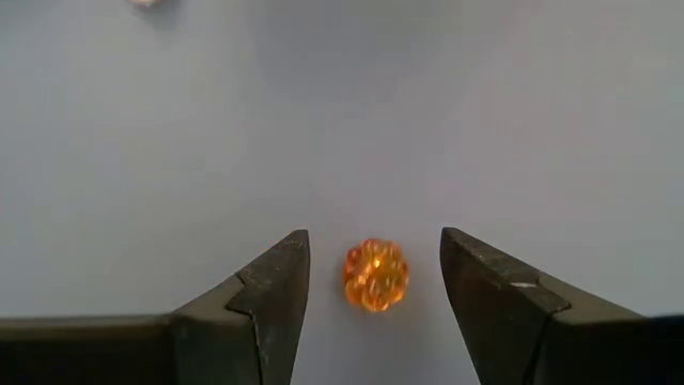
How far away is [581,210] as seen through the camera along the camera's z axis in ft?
0.46

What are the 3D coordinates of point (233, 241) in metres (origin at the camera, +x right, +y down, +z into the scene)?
(-0.038, 0.018, 0.126)

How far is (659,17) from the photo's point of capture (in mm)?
182

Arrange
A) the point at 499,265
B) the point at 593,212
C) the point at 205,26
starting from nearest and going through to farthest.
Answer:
1. the point at 499,265
2. the point at 593,212
3. the point at 205,26

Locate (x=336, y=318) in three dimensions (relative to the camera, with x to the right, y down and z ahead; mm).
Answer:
(0, 43, 119)

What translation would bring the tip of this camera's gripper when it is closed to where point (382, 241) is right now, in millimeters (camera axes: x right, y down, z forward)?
(6, -1, 17)

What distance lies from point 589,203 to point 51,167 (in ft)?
0.70

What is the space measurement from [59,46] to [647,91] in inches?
10.76

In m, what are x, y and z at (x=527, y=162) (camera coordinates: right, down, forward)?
(0.080, -0.013, 0.146)

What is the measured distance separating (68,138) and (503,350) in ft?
0.54

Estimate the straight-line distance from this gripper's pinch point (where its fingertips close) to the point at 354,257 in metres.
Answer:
0.02

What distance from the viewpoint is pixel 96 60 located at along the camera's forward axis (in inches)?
6.01

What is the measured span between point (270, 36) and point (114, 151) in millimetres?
84

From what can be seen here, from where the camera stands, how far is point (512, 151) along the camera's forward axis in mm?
147

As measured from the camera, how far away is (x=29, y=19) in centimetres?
15.9

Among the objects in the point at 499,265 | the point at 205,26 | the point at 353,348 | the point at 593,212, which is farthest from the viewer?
the point at 205,26

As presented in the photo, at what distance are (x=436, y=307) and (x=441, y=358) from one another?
0.02 meters

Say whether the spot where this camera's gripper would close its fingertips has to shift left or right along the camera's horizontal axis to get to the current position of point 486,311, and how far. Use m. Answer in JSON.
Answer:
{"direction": "right", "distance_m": 0.023}

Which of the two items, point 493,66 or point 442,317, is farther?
point 493,66

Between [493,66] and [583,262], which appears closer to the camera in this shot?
[583,262]

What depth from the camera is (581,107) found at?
15.8 centimetres

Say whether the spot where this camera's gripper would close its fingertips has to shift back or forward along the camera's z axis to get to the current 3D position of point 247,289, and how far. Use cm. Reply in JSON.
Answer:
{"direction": "back", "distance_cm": 4.0}

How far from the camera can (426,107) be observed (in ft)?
0.50

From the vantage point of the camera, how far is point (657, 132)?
15.5 cm

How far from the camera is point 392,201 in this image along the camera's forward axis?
13.6 cm
